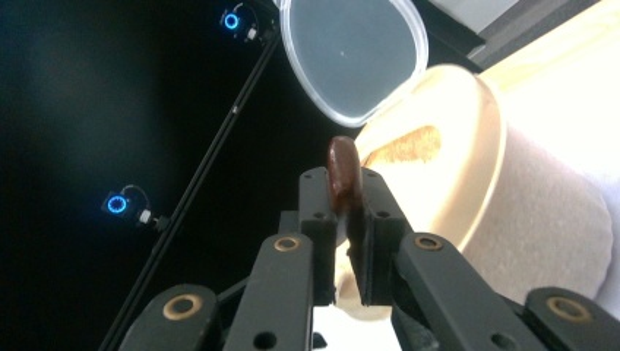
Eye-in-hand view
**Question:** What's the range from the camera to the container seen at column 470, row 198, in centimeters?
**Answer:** Approximately 15.9 centimeters.

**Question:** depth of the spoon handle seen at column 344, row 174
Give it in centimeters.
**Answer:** About 8.6 centimeters from the camera.

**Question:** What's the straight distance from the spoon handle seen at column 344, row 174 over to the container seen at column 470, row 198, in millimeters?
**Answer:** Looks like 103 millimeters.

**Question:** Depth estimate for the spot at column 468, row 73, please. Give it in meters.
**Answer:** Depth: 0.201 meters.

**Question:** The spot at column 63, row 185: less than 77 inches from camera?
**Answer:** Yes.

